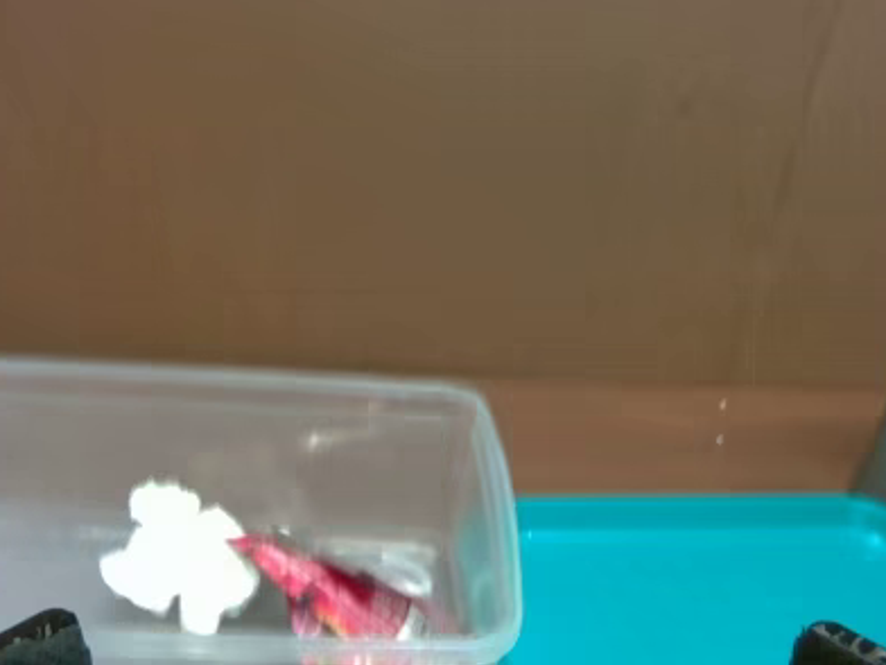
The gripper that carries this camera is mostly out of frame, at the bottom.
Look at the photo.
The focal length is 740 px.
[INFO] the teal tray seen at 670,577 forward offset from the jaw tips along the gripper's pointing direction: 0.26 m
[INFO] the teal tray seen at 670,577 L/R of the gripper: right
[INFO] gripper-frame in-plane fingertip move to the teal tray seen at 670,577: right: 0.13 m; down: 0.21 m
